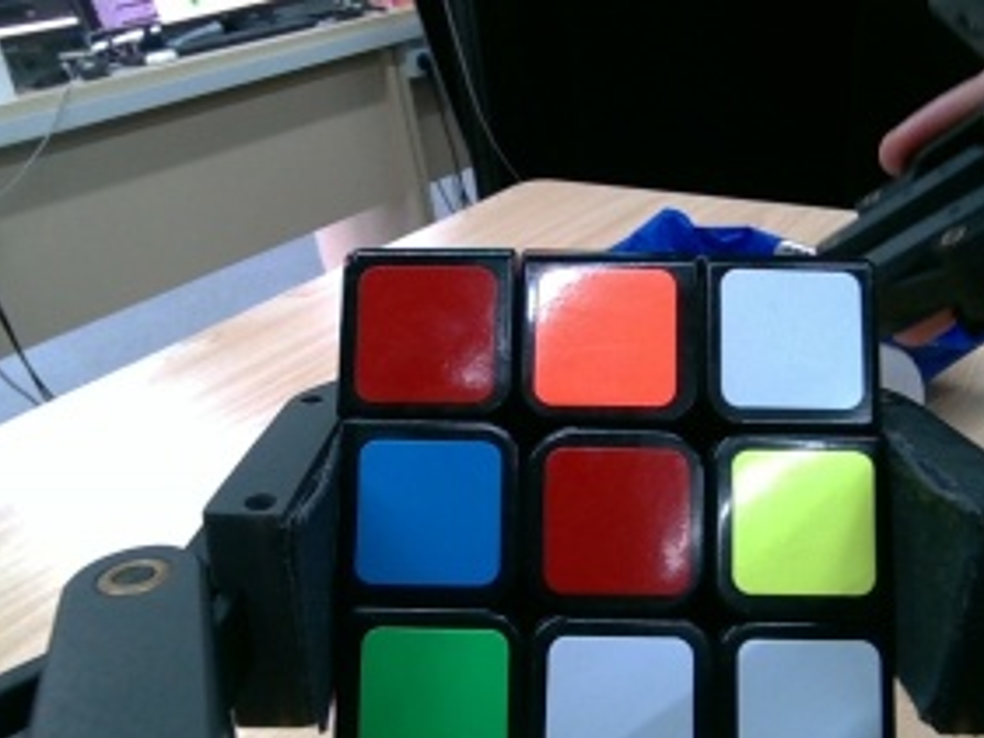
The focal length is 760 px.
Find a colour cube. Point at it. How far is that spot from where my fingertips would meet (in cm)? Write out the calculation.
Where the fingertips would meet: pixel (581, 432), depth ≈ 11.2 cm
Colour cube: pixel (614, 564), depth ≈ 8.5 cm
Ahead = object depth − fingertip depth = 8.5 − 11.2 = -2.7 cm
Right of the fingertips ≈ 0.1 cm
Down from the fingertips ≈ 1.4 cm
Distance = √(ahead² + right² + down²) = √((-2.7)² + 0.1² + 1.4²) = 3.0 cm
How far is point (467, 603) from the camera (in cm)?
8.5
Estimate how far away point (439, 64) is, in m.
1.576
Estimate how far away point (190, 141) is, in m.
1.525
